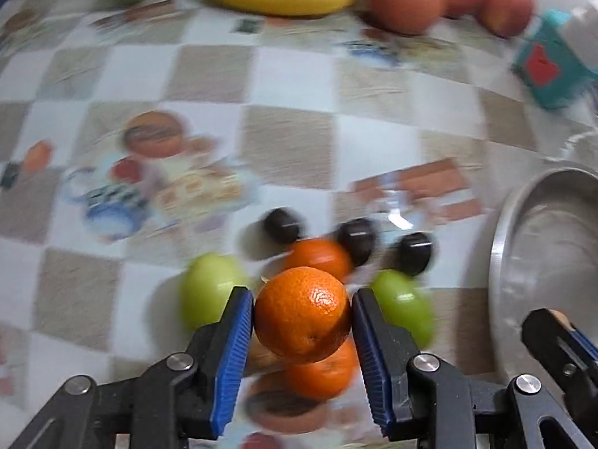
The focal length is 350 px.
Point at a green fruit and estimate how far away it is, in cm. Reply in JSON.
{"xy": [404, 303], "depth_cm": 17.5}
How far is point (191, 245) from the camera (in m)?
0.207
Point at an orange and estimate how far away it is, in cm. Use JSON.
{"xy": [303, 313], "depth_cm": 10.8}
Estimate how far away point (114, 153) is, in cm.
22.3
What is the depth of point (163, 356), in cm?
18.0
